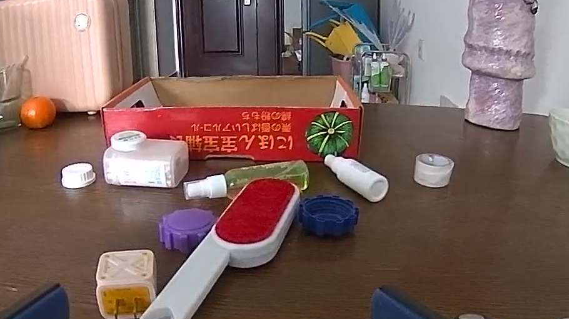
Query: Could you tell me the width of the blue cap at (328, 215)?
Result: 5.5 cm.
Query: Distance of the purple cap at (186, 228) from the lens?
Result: 39.4 cm.
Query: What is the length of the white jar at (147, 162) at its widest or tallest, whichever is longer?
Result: 9.7 cm.
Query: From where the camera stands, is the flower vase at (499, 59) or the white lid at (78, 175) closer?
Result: The white lid.
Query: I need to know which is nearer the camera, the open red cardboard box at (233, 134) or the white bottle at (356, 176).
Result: The white bottle.
